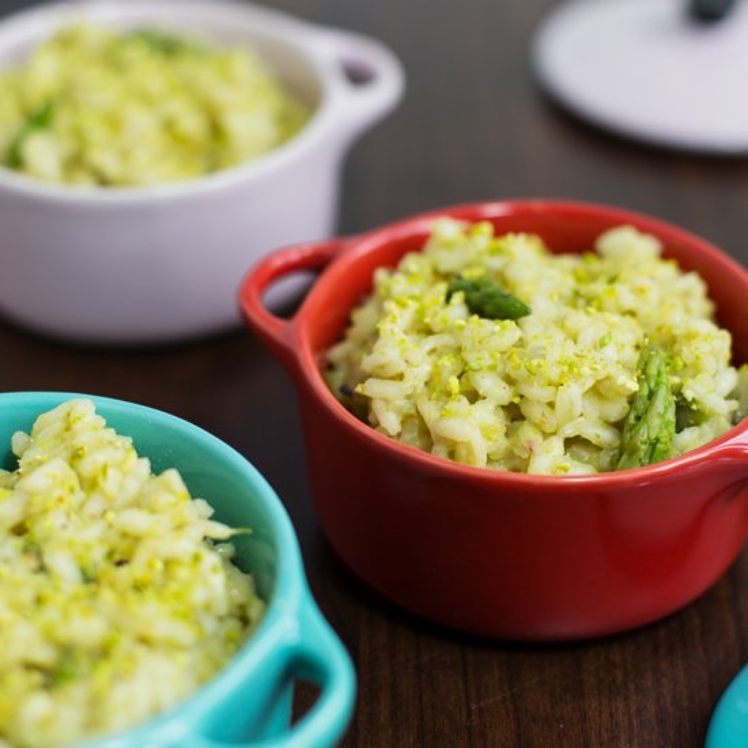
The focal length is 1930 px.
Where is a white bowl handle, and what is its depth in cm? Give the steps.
Pixel: (361, 78)
Edges: (343, 30), (374, 123)
Span in pixels = sqrt((374 - 343)^2 + (123 - 30)^2) = 98 px
Real span: about 2.9 cm
Distance = focal length * real span / span in pixels = 1930 * 2.9 / 98 = 57.1 cm
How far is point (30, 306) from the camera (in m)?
0.528
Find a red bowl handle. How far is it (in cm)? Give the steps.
Pixel: (275, 272)
Edges: (257, 336), (305, 244)
Span in pixels = sqrt((305 - 257)^2 + (336 - 244)^2) = 104 px
Real span: about 2.6 cm
Distance = focal length * real span / span in pixels = 1930 * 2.6 / 104 = 48.2 cm
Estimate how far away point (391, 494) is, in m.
0.428
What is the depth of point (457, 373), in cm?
44.1
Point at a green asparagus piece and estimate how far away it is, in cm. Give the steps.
Pixel: (649, 415)
Edges: (639, 467), (660, 350)
Span in pixels = sqrt((660 - 639)^2 + (467 - 350)^2) = 119 px
Real span: about 2.7 cm
Distance = focal length * real span / span in pixels = 1930 * 2.7 / 119 = 43.8 cm
